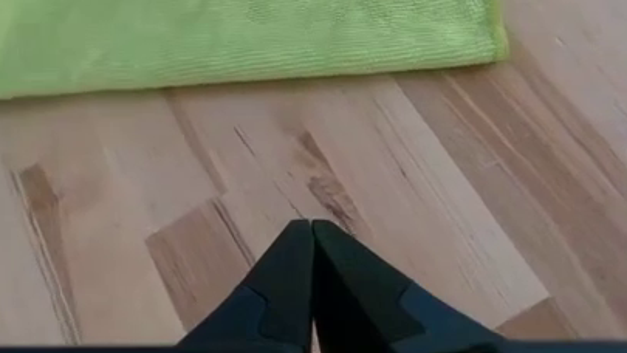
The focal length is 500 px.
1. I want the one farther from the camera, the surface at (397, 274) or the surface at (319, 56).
The surface at (319, 56).
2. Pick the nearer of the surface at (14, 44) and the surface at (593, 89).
The surface at (593, 89).
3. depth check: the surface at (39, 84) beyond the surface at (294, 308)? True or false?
True.
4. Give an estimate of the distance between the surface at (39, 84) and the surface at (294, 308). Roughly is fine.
Roughly 23 centimeters.
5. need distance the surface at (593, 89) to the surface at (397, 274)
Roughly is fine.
Roughly 18 centimeters.
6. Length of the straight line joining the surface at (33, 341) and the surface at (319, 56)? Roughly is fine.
Roughly 18 centimeters.
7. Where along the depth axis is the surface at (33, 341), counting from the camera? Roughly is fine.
Roughly 21 centimeters.
